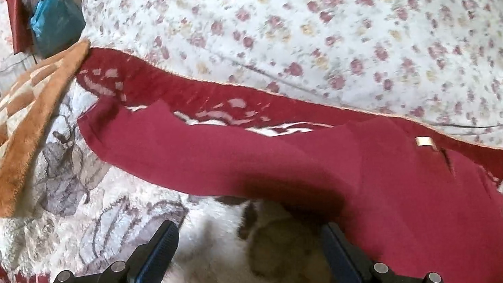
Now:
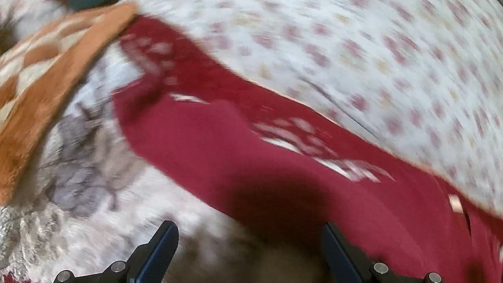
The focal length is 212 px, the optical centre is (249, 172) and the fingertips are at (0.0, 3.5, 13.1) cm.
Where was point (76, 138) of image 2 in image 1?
[56, 158]
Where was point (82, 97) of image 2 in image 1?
[56, 127]
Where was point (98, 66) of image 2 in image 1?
[65, 101]
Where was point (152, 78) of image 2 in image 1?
[108, 99]
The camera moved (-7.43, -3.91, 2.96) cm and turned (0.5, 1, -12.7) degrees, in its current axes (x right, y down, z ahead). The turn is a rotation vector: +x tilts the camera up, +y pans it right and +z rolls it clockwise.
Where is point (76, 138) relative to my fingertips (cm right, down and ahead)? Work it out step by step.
In image 1: (56, 158)
Lens distortion: too large to triangulate
Estimated depth ~ 16.7 cm
Right of the camera ~ -18.4 cm
Down from the camera ~ -3.6 cm
Offset = (right, down, depth) - fingertips = (-18.4, -3.6, 16.7) - (0.0, 3.5, 13.1) = (-18.4, -7.1, 3.6) cm
Would closing now pinch that exact spot? no
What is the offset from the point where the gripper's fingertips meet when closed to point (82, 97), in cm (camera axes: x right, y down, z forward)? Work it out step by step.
In image 1: (56, 127)
Lens distortion: too large to triangulate
Estimated depth ~ 17.3 cm
Right of the camera ~ -19.0 cm
Down from the camera ~ -8.6 cm
Offset = (right, down, depth) - fingertips = (-19.0, -8.6, 17.3) - (0.0, 3.5, 13.1) = (-19.0, -12.1, 4.2) cm
Would closing now pinch that exact spot? no
